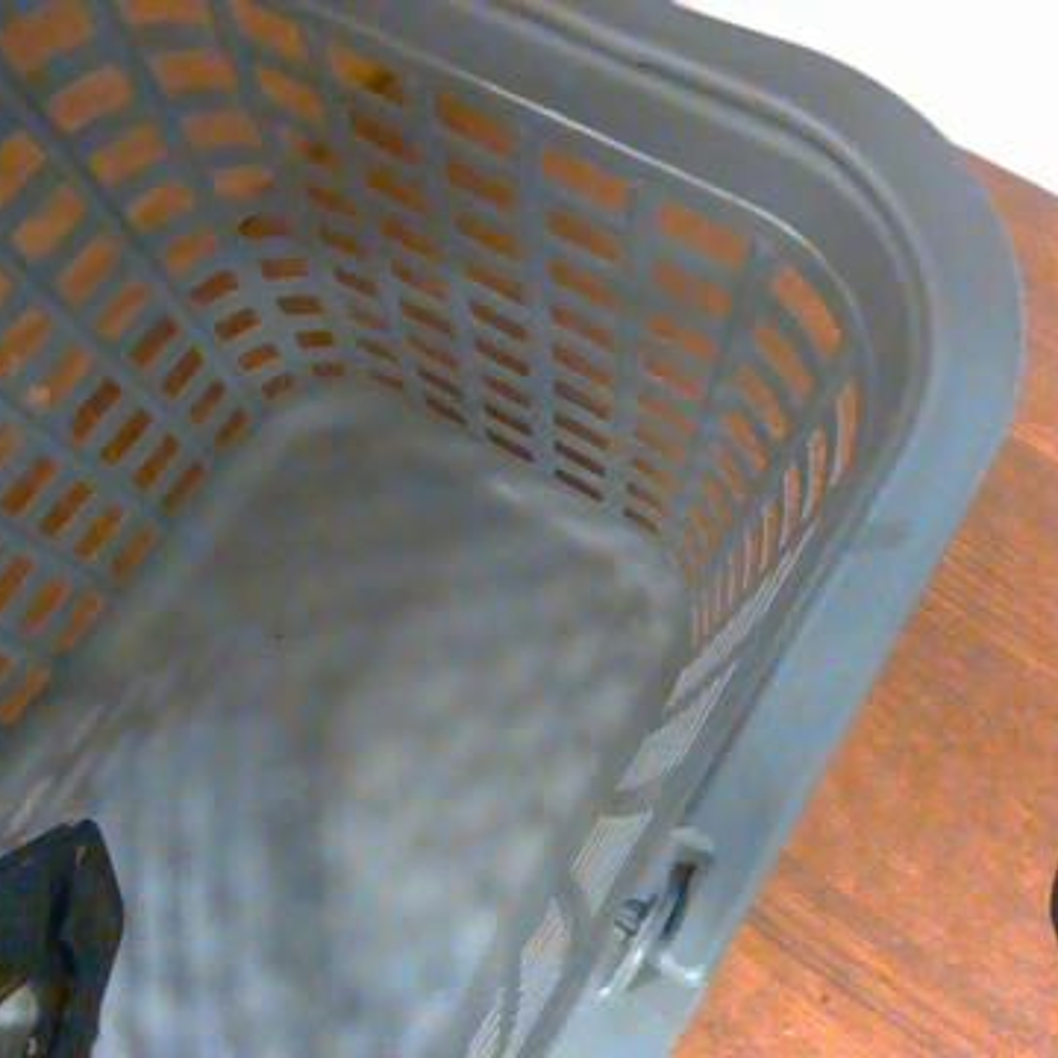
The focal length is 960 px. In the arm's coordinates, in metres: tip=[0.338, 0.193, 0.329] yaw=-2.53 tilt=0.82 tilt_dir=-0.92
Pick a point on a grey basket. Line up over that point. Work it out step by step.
Grey basket: at (72, 233)
Where the gripper would land: (602, 881)
Gap right in the picture ≈ -0.184 m
Gap up in the picture ≈ 0.205 m
Picture right, in the arm's axes = (cos(yaw), sin(yaw)) = (cos(-2.53), sin(-2.53)) = (-0.819, -0.574)
Picture up, in the arm's axes = (-sin(yaw), cos(yaw)) = (0.574, -0.819)
Move = gap right × picture right + gap up × picture up = -0.184 × (-0.819, -0.574) + 0.205 × (0.574, -0.819) = (0.268, -0.062) m
New position = tip + move = (0.338, 0.193) + (0.268, -0.062) = (0.606, 0.131) m
Length of the move = √(0.268² + (-0.062)²) = 0.275 m
Lined up before moving (within 0.02 m)? 0.275 ≥ 0.02, so no
